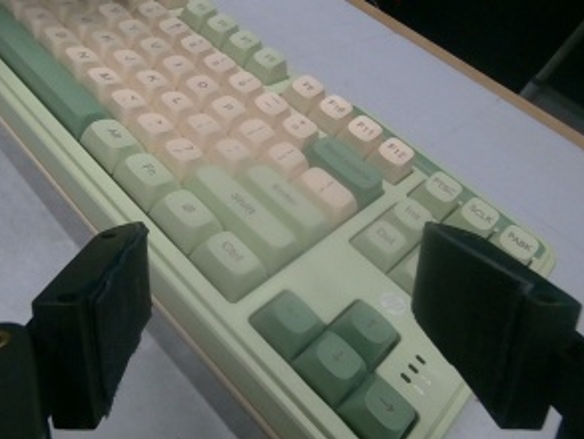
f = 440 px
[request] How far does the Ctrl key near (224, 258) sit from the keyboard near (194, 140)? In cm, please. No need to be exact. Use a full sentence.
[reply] The keyboard near (194, 140) and the Ctrl key near (224, 258) are 6cm apart.
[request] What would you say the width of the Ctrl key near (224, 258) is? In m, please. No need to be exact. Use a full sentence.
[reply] From the image, the width of the Ctrl key near (224, 258) is estimated at 0.02m.
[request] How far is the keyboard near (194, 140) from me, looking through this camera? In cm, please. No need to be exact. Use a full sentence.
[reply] In camera coordinates, the keyboard near (194, 140) has a depth of 19cm.
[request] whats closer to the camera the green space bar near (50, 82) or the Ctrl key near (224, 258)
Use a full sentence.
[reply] Of the green space bar near (50, 82) and the Ctrl key near (224, 258), the one in front from the camera's view is the Ctrl key.
